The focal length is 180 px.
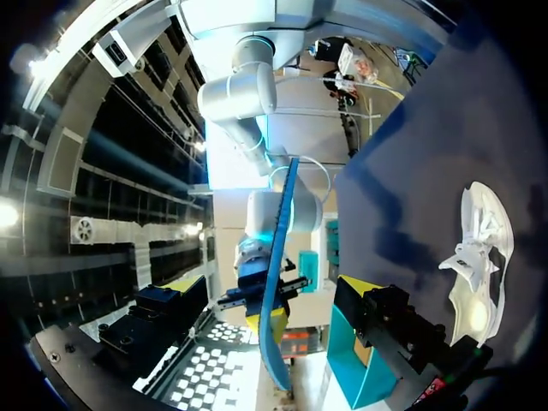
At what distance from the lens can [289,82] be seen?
2298 mm

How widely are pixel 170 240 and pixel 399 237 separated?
5.65 metres

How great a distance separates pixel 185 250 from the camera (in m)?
5.56

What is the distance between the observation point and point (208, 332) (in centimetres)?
551.9

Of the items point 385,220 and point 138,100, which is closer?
point 385,220

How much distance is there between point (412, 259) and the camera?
1.224 ft

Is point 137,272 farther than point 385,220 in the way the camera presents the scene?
Yes

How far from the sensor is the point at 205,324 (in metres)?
5.83

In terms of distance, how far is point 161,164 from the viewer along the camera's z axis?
4264mm

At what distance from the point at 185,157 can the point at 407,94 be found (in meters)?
6.06

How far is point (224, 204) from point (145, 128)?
3.55 metres

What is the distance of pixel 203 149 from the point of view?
20.145 feet

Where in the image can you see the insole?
(273, 282)

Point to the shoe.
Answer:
(479, 258)

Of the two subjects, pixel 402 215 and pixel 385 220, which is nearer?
pixel 402 215

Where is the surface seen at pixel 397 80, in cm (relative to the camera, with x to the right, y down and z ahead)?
(111.9, -115.8, 100.1)

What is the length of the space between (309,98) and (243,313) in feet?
10.86

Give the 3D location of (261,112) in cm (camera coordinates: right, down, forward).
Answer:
(-2.4, -22.1, 37.0)

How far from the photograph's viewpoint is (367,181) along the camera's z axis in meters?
0.65
